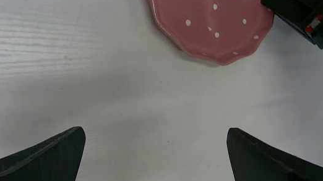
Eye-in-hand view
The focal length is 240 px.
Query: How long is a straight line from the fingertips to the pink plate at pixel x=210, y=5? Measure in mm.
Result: The gap from the gripper tips to the pink plate at pixel x=210, y=5 is around 207 mm.
